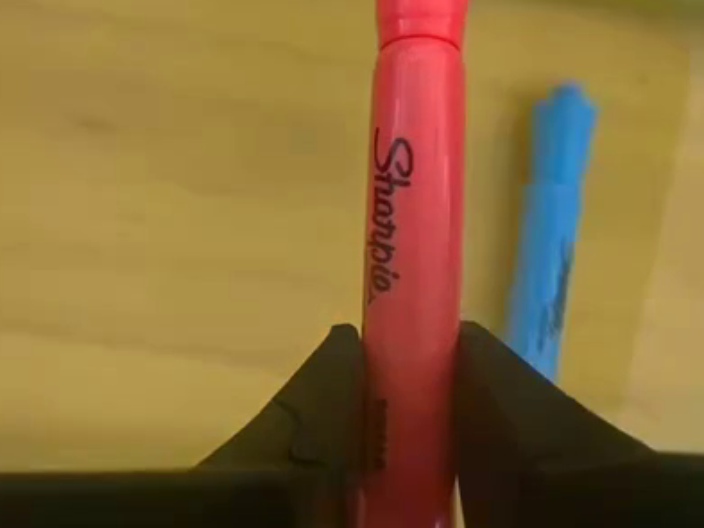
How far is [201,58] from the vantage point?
0.168 meters

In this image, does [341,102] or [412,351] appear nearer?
[412,351]

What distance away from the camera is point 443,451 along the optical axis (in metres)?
0.094

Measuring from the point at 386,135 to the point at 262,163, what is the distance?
8.6 centimetres

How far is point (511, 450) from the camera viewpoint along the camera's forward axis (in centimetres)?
6.8

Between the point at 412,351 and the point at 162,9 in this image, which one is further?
the point at 162,9

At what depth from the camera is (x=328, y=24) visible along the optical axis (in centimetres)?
17.1

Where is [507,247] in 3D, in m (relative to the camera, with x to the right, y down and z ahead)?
(0.051, -0.005, 0.191)

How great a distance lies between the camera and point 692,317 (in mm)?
204

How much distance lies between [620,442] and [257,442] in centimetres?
4.0

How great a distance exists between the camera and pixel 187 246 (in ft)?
0.586

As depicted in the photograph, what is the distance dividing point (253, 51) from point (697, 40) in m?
0.141

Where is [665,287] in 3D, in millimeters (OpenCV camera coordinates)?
(108, 8, 201)

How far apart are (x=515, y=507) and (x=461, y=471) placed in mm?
19

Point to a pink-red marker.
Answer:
(412,195)

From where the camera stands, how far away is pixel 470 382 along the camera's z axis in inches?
3.26

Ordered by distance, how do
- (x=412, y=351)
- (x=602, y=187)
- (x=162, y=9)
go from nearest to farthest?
(x=412, y=351) < (x=162, y=9) < (x=602, y=187)

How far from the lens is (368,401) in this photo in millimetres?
95
